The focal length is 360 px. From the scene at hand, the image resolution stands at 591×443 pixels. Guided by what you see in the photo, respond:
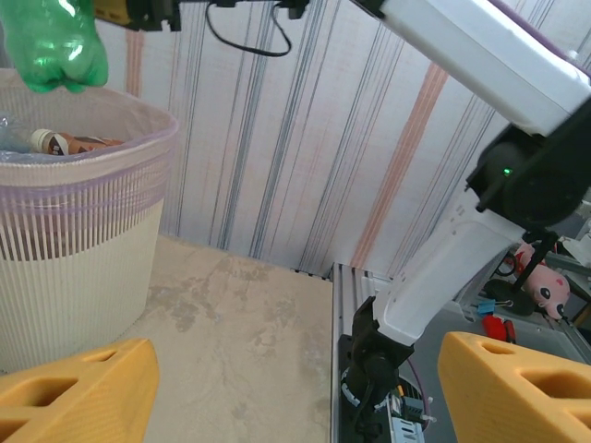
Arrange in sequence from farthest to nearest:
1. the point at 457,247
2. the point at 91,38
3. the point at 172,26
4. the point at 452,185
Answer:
the point at 452,185 → the point at 457,247 → the point at 172,26 → the point at 91,38

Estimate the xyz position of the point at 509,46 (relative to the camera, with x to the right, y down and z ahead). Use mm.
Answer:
(168, -133, 275)

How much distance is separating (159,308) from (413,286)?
391mm

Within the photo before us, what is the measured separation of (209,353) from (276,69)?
48.1 cm

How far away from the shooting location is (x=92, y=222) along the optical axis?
352mm

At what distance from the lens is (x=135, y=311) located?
524 millimetres

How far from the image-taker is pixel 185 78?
2.149 feet

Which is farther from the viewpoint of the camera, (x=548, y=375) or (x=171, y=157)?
(x=171, y=157)

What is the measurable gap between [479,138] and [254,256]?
0.516 meters

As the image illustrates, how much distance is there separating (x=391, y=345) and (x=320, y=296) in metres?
0.265

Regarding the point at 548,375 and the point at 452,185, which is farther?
the point at 452,185

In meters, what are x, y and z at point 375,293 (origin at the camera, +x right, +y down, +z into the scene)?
(0.174, 0.154, 0.749)

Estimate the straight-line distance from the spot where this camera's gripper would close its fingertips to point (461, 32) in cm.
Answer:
28.6

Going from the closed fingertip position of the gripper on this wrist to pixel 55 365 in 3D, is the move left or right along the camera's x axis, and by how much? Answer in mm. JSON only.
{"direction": "left", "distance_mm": 51}

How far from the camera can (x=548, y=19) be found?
560 millimetres

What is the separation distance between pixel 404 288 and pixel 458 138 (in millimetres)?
370

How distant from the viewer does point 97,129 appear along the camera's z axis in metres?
0.493

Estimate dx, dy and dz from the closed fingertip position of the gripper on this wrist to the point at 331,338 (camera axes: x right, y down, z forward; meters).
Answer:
(0.066, 0.169, 0.520)

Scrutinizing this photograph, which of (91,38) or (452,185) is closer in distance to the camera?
(91,38)

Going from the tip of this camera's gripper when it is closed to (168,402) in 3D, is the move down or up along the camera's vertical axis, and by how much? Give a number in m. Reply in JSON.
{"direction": "down", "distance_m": 0.197}

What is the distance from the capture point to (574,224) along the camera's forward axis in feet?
3.769

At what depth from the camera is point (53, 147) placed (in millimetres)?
436

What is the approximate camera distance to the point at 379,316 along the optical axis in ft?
1.457

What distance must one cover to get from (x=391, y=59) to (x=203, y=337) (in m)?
0.546

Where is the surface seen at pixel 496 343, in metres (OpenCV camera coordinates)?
(0.047, 0.029, 0.082)

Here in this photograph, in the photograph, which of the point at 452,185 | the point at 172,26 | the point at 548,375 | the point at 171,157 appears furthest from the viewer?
the point at 452,185

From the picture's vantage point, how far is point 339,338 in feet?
2.013
